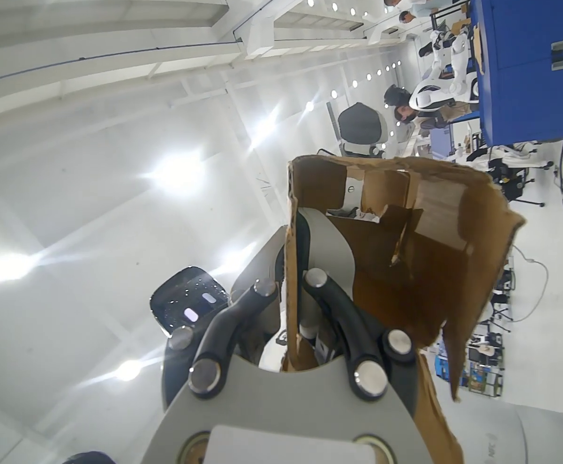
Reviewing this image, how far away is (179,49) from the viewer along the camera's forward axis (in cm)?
338.2

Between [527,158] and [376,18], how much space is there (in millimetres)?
6235

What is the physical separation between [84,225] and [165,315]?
352.8 cm

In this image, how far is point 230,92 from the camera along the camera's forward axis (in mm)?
4289

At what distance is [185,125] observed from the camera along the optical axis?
3804 mm

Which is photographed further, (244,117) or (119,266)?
(244,117)

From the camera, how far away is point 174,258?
3.68m

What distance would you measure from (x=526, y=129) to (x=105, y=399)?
5040 mm

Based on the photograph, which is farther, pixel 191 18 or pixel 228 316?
pixel 191 18

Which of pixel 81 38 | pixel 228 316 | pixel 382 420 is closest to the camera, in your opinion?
pixel 382 420

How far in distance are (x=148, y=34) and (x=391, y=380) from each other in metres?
5.06

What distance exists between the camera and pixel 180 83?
3.75 metres

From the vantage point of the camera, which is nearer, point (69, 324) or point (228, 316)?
point (228, 316)

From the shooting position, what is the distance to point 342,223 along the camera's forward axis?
0.542 feet

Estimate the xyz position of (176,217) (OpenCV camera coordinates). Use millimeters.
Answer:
(-1689, -247, 3708)

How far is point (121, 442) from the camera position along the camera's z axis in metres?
3.11

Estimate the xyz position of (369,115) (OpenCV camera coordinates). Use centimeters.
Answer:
(8.8, -11.5, 21.3)

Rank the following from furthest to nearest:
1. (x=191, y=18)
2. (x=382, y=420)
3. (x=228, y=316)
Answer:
(x=191, y=18) → (x=228, y=316) → (x=382, y=420)

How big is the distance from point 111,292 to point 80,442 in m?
2.12

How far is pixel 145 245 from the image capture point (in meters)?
3.46

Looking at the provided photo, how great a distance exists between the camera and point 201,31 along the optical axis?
3834 mm

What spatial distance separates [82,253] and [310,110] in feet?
18.07

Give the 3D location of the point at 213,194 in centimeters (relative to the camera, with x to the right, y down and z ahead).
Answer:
(-117.1, -69.8, 406.4)
